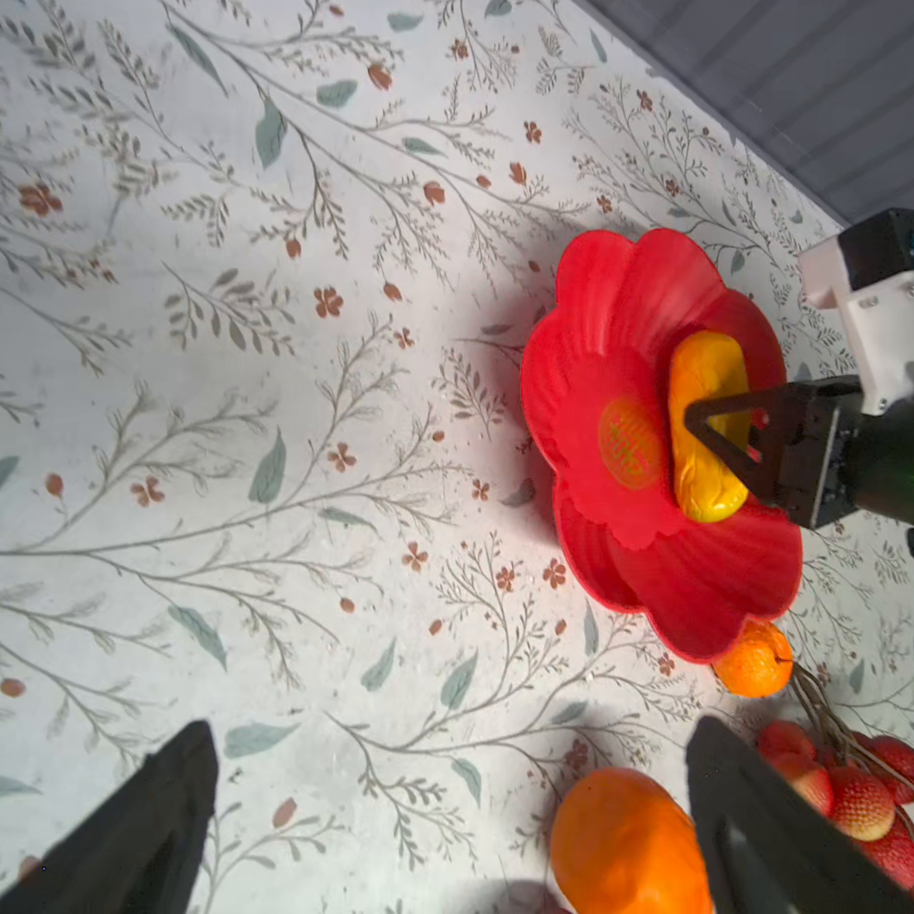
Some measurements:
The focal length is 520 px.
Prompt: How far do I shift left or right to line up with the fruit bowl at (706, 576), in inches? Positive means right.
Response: 7

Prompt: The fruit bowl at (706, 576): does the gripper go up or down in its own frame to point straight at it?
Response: down

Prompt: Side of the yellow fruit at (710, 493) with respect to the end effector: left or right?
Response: right

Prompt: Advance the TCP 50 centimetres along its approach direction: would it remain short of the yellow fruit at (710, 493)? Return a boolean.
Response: False

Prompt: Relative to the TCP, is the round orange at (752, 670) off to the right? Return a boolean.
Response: True

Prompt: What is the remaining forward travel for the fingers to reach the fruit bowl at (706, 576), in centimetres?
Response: 21

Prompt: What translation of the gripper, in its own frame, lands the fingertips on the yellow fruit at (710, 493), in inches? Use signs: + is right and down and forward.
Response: [7, 4, 9]

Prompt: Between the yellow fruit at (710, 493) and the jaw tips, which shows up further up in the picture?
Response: The yellow fruit at (710, 493)

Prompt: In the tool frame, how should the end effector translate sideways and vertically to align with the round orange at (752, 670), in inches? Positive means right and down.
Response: [8, 7]

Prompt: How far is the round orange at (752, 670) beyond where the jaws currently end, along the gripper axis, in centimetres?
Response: 18

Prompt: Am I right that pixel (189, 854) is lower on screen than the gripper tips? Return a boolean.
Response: True

